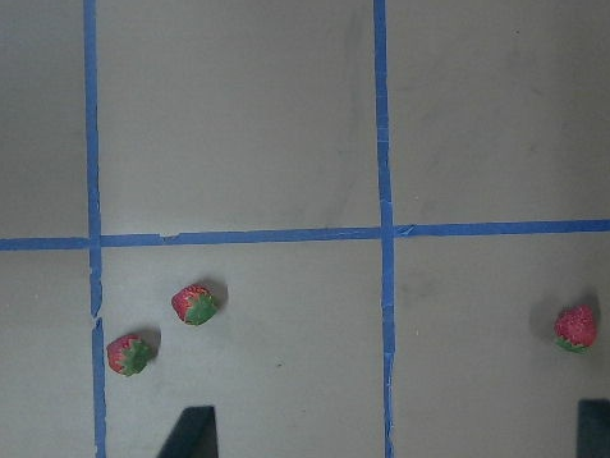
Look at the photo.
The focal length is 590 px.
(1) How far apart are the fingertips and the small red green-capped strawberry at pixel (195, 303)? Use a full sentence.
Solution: The small red green-capped strawberry at pixel (195, 303) lies roughly 335 millimetres from the fingertips.
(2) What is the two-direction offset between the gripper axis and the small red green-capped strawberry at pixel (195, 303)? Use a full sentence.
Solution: The alignment correction needed for the small red green-capped strawberry at pixel (195, 303) in the gripper's frame is 136 millimetres to the left and 53 millimetres down.
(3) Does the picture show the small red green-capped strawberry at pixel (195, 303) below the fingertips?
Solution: No.
